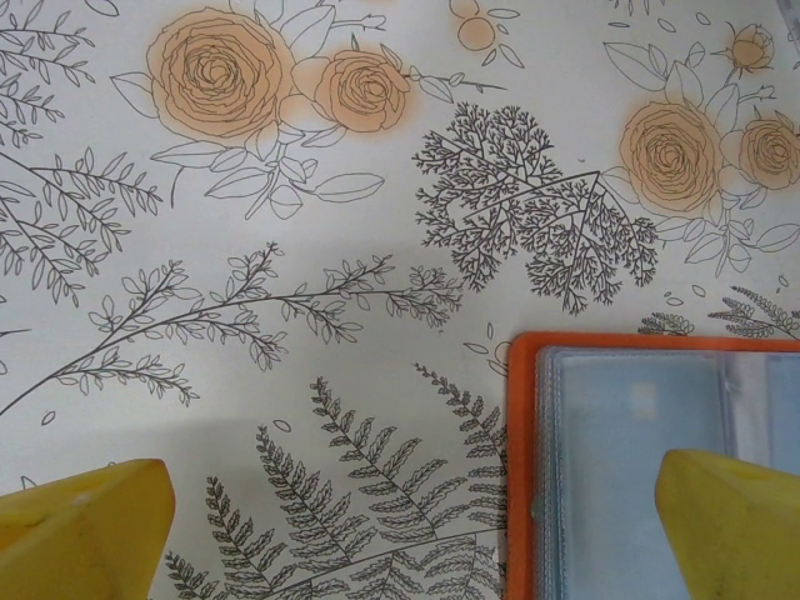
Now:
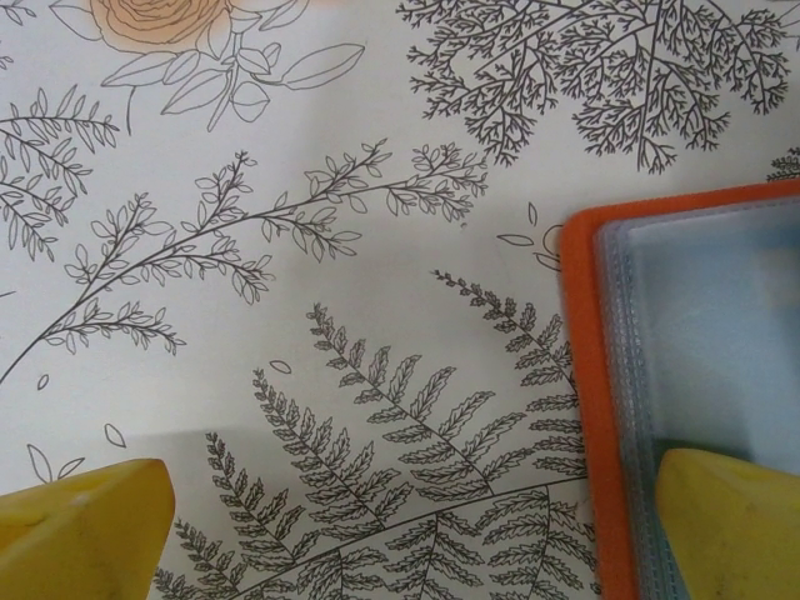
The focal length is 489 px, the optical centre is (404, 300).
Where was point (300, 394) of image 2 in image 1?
[296, 450]
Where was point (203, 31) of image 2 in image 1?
[252, 135]
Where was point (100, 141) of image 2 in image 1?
[142, 207]
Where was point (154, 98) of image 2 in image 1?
[200, 180]
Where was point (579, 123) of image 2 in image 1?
[529, 270]
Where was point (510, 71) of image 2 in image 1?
[488, 223]
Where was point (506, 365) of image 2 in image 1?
[458, 441]
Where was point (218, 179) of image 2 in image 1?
[248, 261]
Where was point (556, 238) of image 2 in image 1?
[505, 351]
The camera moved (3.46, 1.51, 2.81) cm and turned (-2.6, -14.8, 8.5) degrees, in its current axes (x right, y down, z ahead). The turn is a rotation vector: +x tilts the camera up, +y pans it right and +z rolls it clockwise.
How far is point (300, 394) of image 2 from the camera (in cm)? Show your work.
In image 1: (296, 450)
Lens distortion: small
With the camera's turn undone = (296, 450) rotated by (2.6, 14.8, -8.5) degrees = (445, 428)
Shift in x = 445 - 300 = 145 px
Pixels from centre = 445 - 404 = 41 px
Depth = (focal length × move right - pixels from centre × move ahead) / shift = (489 × 3.46 - 41 × 2.81) / 145 = (1691.94 - 115.21) / 145 = 1576.73 / 145 = 10.9 cm
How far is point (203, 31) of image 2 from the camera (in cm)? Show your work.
In image 1: (252, 135)
Lens distortion: small
With the camera's turn undone = (252, 135) rotated by (2.6, 14.8, -8.5) degrees = (358, 133)
Shift in x = 358 - 203 = 155 px
Pixels from centre = 358 - 404 = -46 px
Depth = (focal length × move right - pixels from centre × move ahead) / shift = (489 × 3.46 - (-46) × 2.81) / 155 = (1691.94 - (-129.26)) / 155 = 1821.2 / 155 = 11.7 cm
